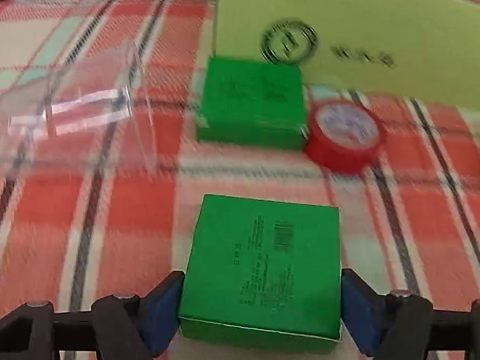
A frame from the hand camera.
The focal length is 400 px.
Question: From what you can see, is the red tape roll located at 345,129 narrow enough to fit between fingers opened to 20 mm? (Y/N)
Answer: N.

Question: To be placed on the light green open box located at 374,44, does the red tape roll located at 345,129 have to go down or up in the frame?
Answer: Up.

Question: Which direction must the red tape roll located at 345,129 be moved, horizontally, to be centred in the photograph?
Answer: Left.

